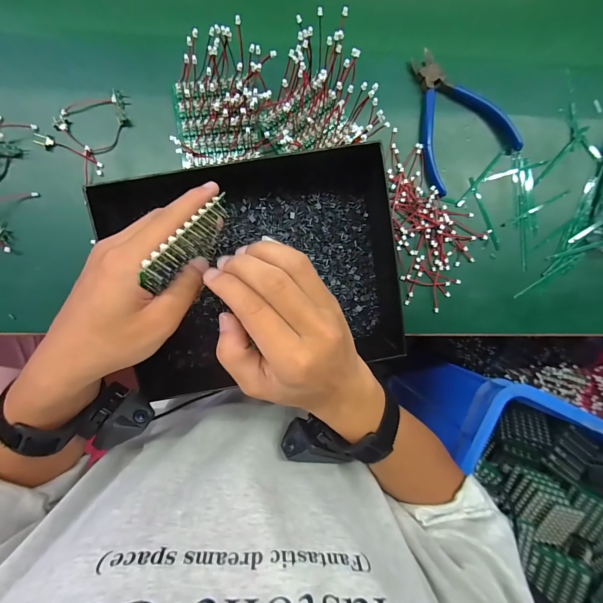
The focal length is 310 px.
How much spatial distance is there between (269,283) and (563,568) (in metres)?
0.764

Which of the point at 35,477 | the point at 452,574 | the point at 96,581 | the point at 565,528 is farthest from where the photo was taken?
the point at 565,528

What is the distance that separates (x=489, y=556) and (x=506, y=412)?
46.9 centimetres

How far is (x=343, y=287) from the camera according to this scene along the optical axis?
0.313 m

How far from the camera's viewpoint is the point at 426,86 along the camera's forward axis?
33.2 cm

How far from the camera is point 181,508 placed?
20.1 centimetres

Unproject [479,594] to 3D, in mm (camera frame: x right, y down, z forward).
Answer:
(119, 196, 209)

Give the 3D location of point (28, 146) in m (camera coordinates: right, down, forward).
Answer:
(-0.276, -0.156, 0.314)

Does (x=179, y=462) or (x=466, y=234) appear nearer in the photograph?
(x=179, y=462)

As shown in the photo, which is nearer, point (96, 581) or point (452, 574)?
point (96, 581)

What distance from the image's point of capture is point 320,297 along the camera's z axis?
19.0 centimetres

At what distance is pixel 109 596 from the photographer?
0.505 feet

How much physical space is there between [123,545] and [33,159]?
35.9 cm

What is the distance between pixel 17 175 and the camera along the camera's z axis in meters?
0.319

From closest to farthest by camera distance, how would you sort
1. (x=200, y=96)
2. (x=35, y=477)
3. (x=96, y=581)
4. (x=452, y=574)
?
(x=96, y=581) < (x=452, y=574) < (x=35, y=477) < (x=200, y=96)

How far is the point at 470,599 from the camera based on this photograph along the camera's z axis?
0.211m

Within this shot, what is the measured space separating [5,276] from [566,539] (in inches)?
38.33

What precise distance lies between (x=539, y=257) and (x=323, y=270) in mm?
264

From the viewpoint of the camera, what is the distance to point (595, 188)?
1.196 ft

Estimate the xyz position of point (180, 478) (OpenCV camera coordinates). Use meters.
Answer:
(-0.089, 0.130, 0.229)

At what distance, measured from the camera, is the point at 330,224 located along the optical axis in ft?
0.988

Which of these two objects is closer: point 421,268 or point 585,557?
point 421,268

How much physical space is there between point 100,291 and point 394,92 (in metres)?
0.359
